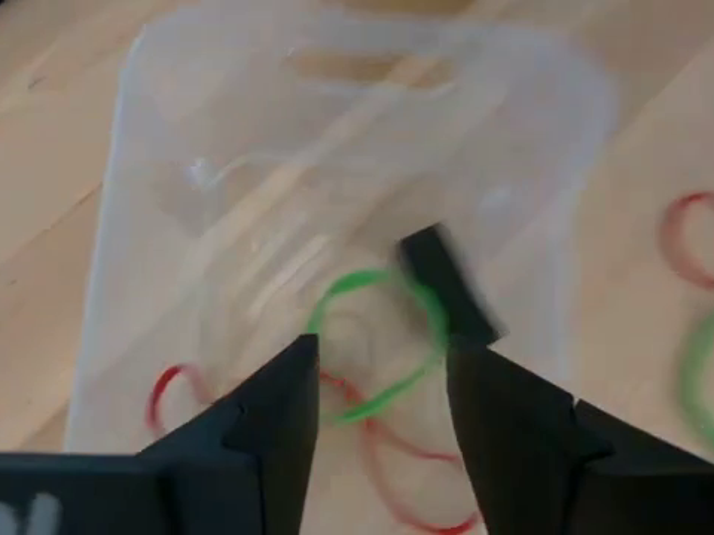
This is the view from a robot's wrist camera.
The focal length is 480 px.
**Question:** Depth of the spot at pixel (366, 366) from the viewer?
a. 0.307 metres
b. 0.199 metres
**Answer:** b

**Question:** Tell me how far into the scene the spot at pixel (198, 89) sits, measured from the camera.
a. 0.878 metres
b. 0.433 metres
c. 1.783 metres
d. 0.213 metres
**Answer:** d

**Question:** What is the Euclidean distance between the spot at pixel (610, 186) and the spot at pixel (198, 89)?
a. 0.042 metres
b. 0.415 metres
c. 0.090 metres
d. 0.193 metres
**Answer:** d

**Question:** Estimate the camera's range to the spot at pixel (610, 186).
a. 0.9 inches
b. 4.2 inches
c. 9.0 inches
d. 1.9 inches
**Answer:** c

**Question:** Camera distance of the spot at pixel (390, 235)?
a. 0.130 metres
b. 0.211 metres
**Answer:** b

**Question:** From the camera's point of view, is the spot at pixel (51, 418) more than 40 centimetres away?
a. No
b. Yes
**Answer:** a

